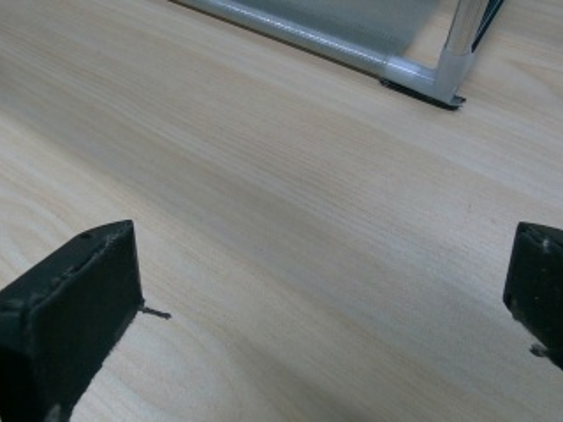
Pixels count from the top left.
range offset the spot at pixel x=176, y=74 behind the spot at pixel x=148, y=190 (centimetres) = 3.1
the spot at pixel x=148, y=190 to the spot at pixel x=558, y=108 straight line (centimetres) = 19.0
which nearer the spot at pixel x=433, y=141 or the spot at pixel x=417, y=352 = spot at pixel x=417, y=352
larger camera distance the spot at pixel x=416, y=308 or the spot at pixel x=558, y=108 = spot at pixel x=558, y=108
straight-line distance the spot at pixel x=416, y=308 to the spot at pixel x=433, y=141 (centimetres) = 7.6
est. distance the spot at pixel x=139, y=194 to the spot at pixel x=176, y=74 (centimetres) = 7.2
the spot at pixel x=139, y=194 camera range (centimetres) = 17.2
